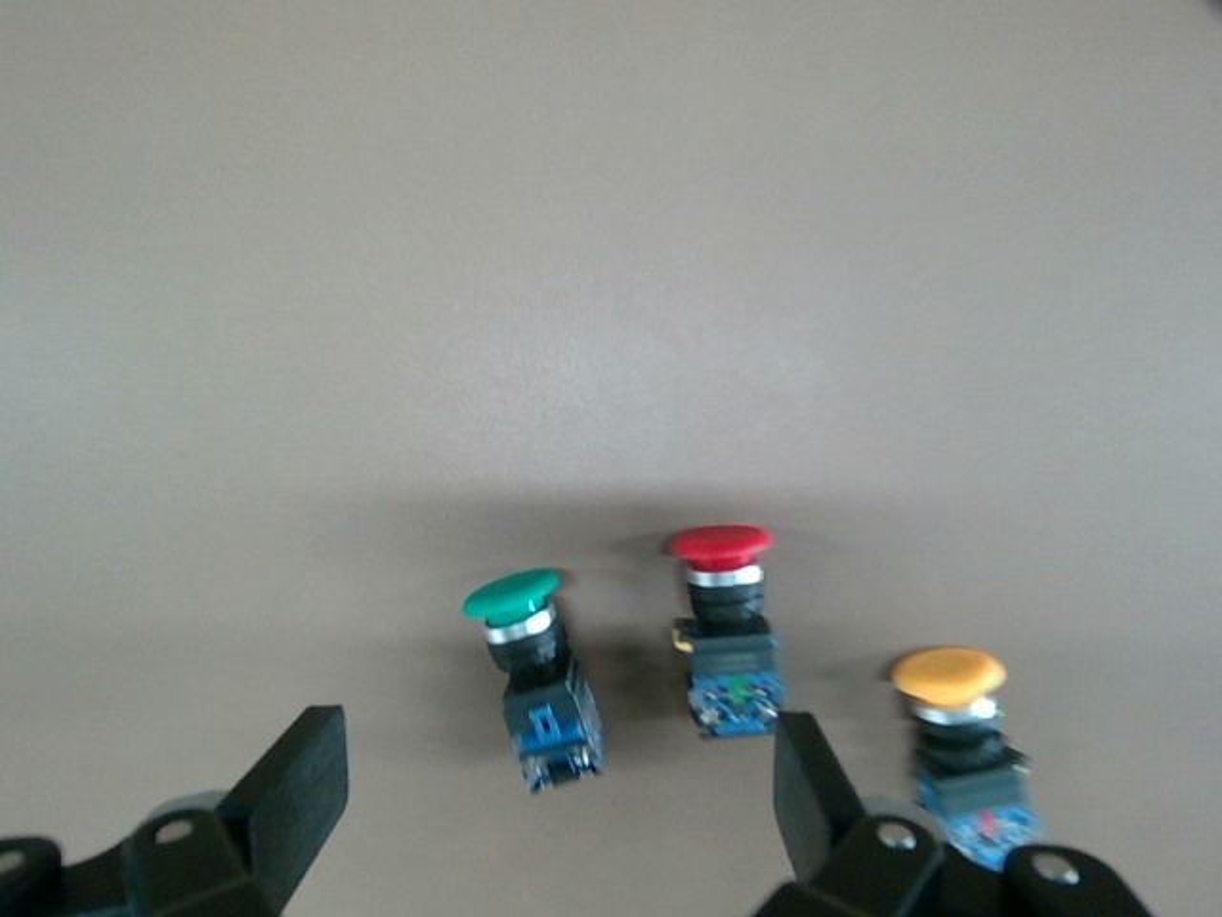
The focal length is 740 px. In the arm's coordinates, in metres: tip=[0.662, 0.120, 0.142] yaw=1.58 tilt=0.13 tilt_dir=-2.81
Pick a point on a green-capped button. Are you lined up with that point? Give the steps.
Green-capped button: at (516, 597)
Going straight down, the gripper lands at: (601, 606)
Error right in the image ≈ -0.030 m
Error up in the image ≈ 0.010 m
Image right, in the arm's axes = (cos(yaw), sin(yaw)) = (cos(1.58), sin(1.58)) = (-0.009, 1.000)
Image up, in the arm's axes = (-sin(yaw), cos(yaw)) = (-1.000, -0.009)
Move = error right * image right + error up * image up = -0.030 * (-0.009, 1.000) + 0.010 * (-1.000, -0.009) = (-0.010, -0.030) m
Target = tip + move = (0.662, 0.120) + (-0.010, -0.030) = (0.652, 0.090) m
Distance to move = sqrt((-0.010)^2 + (-0.030)^2) = 0.032 m
Lined up (within 0.02 m)? 0.032 >= 0.02, so no
